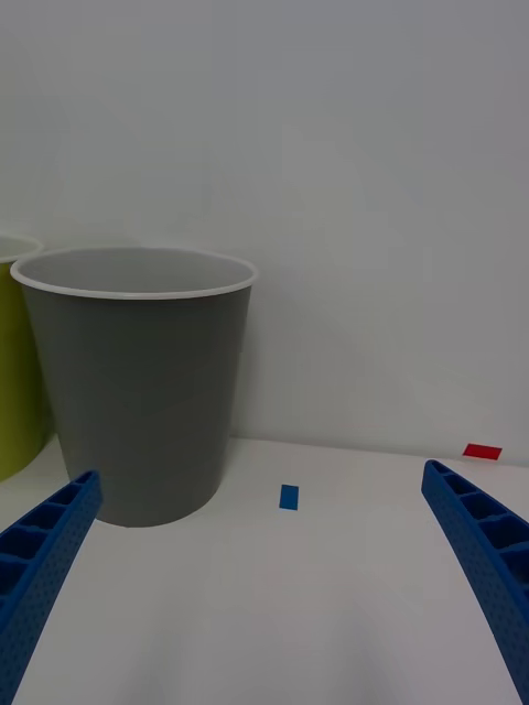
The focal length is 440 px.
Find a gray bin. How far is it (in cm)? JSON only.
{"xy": [142, 370], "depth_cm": 33.2}
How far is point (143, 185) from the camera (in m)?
0.465
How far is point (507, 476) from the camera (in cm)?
53.4
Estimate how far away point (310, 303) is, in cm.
50.2
